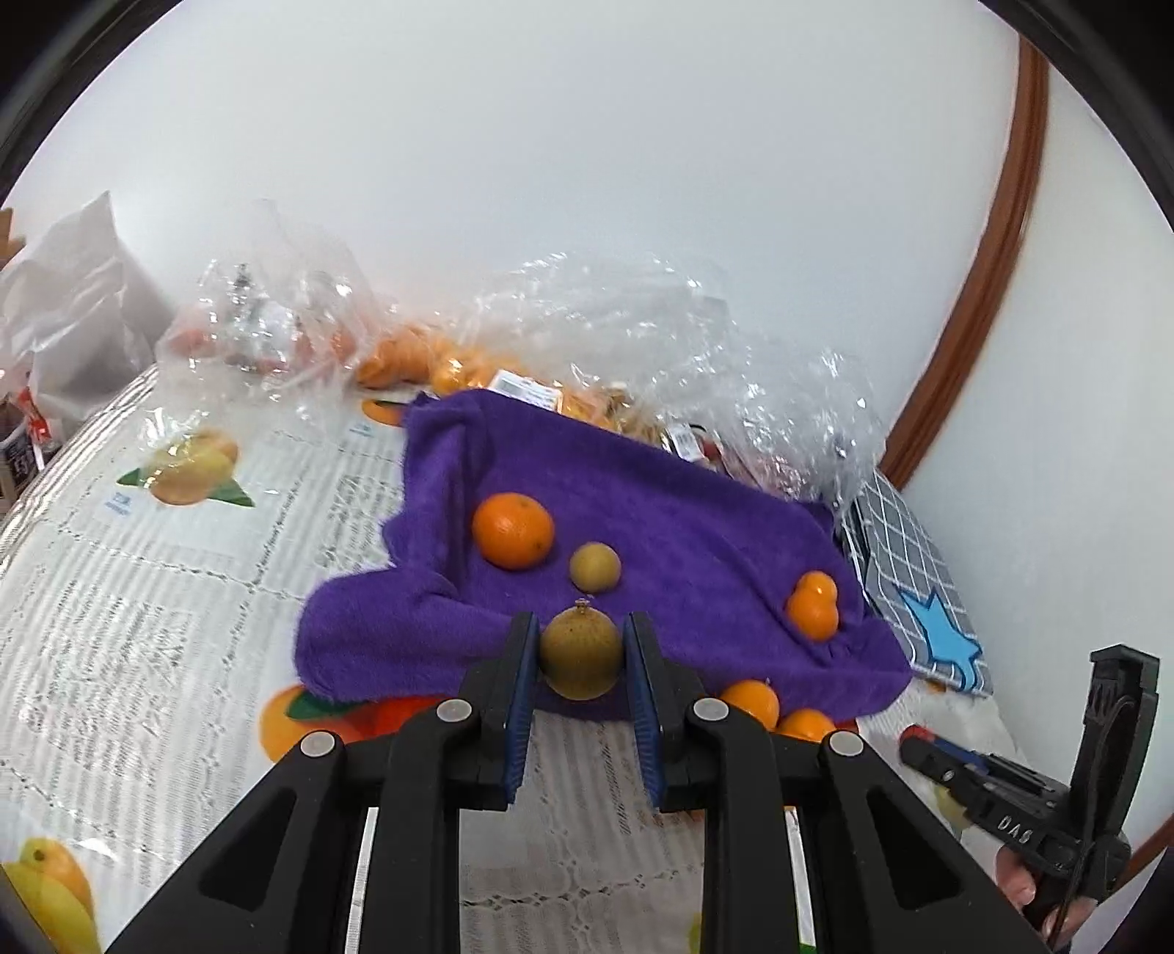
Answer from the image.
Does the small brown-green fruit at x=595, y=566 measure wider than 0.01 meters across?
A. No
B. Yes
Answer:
B
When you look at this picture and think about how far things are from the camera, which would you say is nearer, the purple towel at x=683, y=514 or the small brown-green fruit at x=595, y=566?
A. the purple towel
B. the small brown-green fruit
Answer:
B
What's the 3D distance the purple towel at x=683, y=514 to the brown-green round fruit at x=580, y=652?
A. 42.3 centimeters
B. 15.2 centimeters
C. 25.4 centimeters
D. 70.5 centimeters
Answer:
C
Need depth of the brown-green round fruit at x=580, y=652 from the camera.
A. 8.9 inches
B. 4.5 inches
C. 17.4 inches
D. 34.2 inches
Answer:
B
